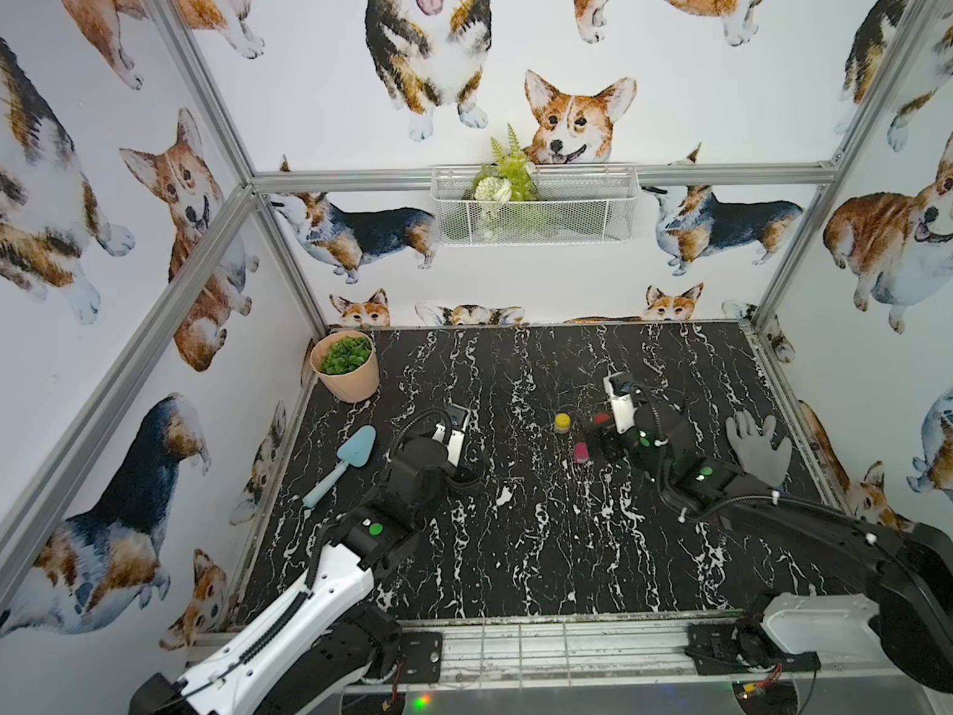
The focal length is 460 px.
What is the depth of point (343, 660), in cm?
58.9
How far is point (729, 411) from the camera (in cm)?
106.9
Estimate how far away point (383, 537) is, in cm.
54.6
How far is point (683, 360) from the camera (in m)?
1.165
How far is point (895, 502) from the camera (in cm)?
87.4
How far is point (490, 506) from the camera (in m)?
0.921
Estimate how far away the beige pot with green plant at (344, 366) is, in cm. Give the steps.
True size ~ 16.7 cm
Edge pixels: (344, 330), (344, 403)
Size in pixels = 403 - 330 = 73 px
Distance = focal length * true size / size in pixels = 460 * 16.7 / 73 = 105.2 cm
